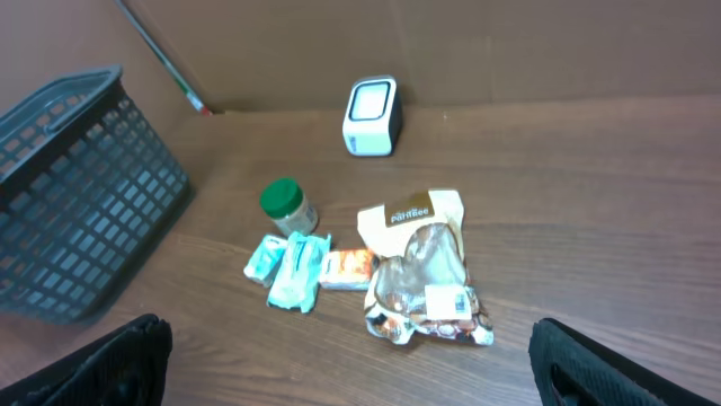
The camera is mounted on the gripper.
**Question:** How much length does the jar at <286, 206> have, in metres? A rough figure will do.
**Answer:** about 0.10m

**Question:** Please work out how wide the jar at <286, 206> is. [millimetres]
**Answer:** about 60mm

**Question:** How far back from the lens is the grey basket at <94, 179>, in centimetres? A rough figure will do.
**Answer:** about 60cm

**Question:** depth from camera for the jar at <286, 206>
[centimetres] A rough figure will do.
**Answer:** about 55cm

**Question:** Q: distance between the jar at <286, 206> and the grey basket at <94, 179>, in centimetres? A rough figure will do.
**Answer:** about 33cm

